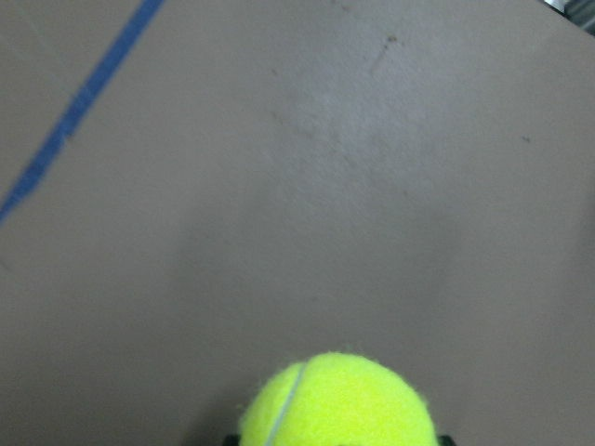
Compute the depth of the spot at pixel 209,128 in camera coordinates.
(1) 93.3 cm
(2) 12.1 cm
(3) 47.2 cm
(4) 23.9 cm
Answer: (4) 23.9 cm
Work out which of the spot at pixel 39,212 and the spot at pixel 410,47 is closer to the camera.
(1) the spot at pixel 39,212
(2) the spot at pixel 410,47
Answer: (1) the spot at pixel 39,212
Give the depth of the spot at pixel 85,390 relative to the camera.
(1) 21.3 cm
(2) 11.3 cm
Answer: (1) 21.3 cm
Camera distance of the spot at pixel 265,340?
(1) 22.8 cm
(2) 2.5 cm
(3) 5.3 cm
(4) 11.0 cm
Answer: (1) 22.8 cm
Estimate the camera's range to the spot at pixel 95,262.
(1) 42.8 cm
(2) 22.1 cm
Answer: (2) 22.1 cm
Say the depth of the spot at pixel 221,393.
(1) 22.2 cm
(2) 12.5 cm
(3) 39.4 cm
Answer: (1) 22.2 cm
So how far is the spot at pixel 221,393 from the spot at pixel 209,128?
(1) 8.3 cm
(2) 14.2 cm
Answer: (2) 14.2 cm
